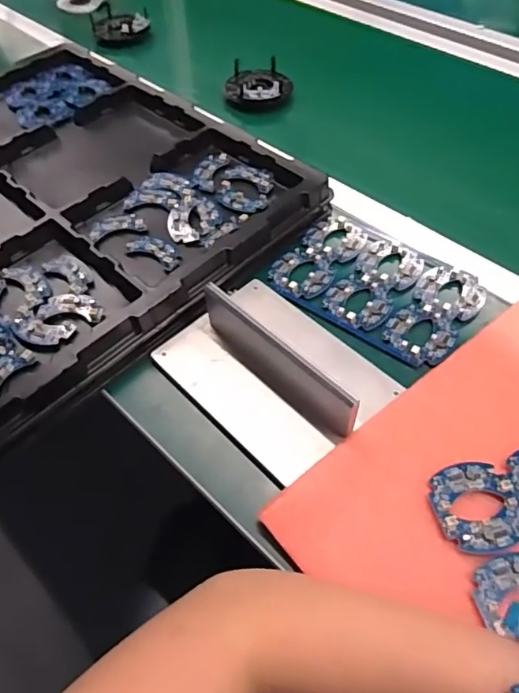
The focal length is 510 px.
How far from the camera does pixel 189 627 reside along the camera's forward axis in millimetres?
274

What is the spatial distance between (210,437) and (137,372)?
10.7cm

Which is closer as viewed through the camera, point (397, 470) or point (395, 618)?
point (395, 618)

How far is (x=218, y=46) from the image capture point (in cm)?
136.9

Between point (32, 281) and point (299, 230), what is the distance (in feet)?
0.954

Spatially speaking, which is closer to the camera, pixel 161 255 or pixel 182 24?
pixel 161 255

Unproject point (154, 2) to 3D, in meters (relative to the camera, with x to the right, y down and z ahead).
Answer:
(-0.270, -0.880, 1.316)

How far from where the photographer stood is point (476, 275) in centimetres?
54.1

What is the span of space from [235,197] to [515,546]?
1.443ft

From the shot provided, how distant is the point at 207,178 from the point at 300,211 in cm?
12.6

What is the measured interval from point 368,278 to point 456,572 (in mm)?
289

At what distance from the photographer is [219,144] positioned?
64.5 centimetres

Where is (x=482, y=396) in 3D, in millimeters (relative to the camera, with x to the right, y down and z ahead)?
(193, 43, 444)

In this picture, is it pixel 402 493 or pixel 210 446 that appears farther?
pixel 210 446

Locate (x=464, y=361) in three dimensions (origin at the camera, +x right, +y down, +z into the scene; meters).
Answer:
(0.187, 0.013, 0.468)

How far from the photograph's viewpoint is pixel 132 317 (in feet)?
1.536

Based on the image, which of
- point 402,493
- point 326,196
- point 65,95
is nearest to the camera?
point 402,493

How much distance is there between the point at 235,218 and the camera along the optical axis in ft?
1.857

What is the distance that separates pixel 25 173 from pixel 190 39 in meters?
0.955

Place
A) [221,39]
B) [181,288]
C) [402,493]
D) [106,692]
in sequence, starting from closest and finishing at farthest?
[106,692] < [402,493] < [181,288] < [221,39]

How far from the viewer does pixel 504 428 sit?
424mm

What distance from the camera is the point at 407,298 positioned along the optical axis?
0.522 metres

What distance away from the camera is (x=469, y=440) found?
16.44 inches
